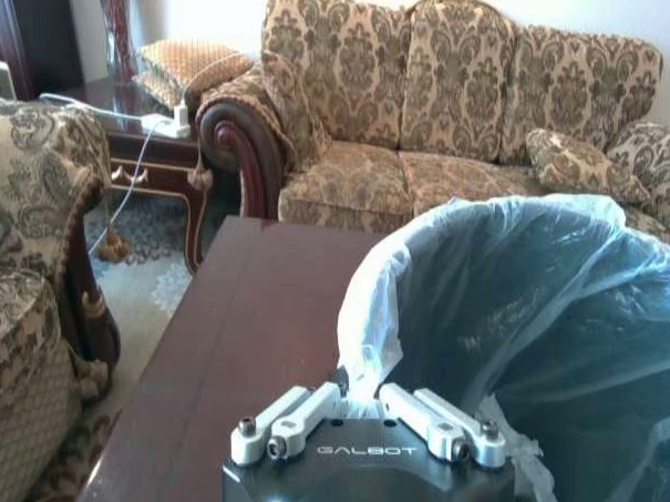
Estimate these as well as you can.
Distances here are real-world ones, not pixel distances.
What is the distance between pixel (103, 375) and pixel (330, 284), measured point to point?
753 mm.
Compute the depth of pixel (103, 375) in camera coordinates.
1077 mm.
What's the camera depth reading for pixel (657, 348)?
225 mm.
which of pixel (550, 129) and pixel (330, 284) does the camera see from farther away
Pixel (550, 129).
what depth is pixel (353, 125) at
1913 mm.
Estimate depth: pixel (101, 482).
469 mm.
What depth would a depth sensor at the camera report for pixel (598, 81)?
1853 mm.
